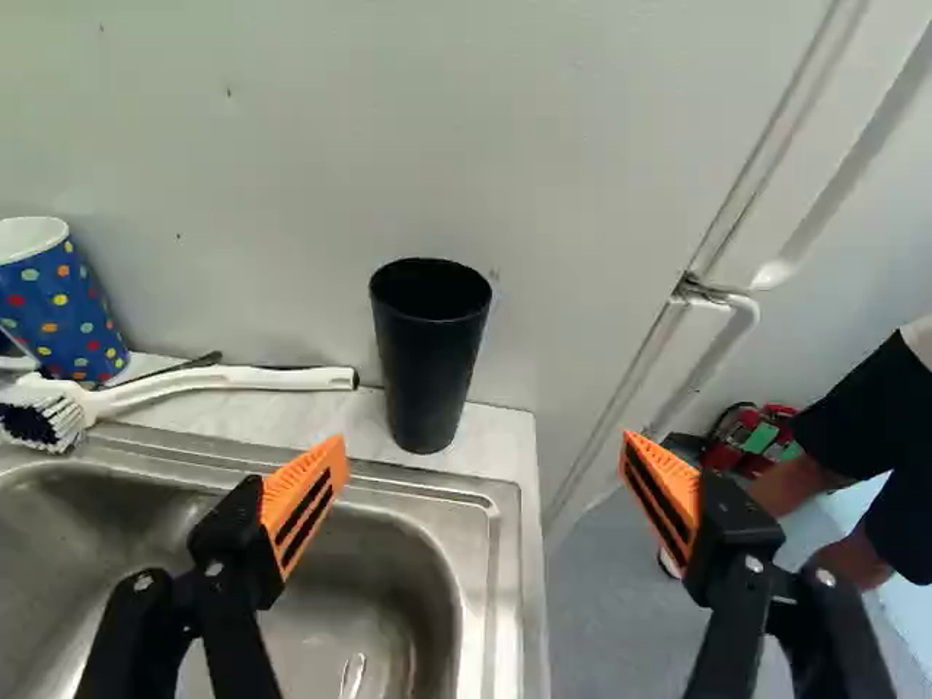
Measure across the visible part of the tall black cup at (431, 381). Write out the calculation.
Actual size ~ 17.7 cm
Endpoints: (431, 259), (431, 452)
Apparent size = 452 - 259 = 193 px
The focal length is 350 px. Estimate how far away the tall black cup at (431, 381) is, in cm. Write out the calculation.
Distance from the camera = focal length * actual size / apparent size = 350 * 17.7 / 193 = 32.1 cm
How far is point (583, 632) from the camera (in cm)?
99.9
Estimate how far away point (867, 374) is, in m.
0.780
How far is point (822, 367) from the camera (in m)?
1.239
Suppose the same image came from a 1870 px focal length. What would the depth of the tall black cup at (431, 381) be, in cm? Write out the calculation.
Distance from the camera = focal length * actual size / apparent size = 1870 * 17.7 / 193 = 171.5 cm
